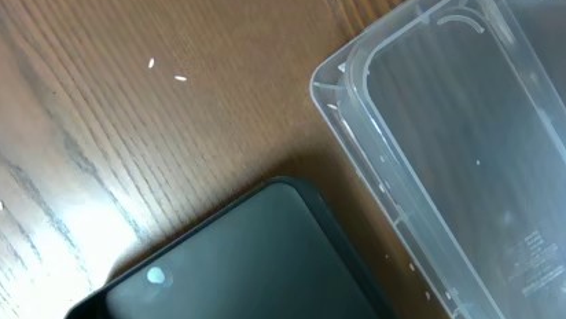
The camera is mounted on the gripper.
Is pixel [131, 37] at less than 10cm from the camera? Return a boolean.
False
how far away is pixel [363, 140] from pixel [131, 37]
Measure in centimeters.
It's about 17.1cm.
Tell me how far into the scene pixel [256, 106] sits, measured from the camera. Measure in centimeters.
Its depth is about 30.7cm.
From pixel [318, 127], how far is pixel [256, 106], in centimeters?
Roughly 4.5cm.
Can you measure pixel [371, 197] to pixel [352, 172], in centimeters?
Close to 2.3cm.
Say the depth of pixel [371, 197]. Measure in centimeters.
I'd say 31.8cm.
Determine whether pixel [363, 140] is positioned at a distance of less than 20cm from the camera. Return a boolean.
False
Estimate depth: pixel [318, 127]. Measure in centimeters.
Somewhere near 31.1cm.
